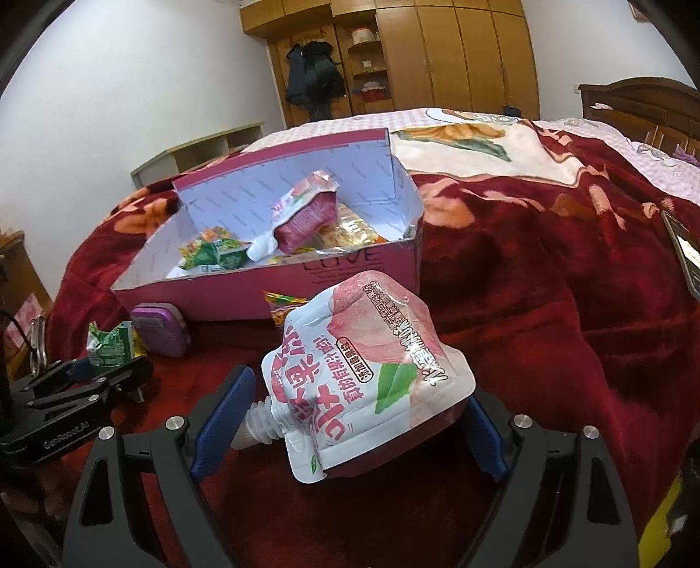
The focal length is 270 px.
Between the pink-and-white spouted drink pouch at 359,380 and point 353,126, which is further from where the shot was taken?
point 353,126

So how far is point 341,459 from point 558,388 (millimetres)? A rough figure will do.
103

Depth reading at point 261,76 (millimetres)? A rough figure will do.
2284

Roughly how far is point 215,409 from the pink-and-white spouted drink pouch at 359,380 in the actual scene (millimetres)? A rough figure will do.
51

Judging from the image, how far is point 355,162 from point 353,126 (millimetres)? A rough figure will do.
742

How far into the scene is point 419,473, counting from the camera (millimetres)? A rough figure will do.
95

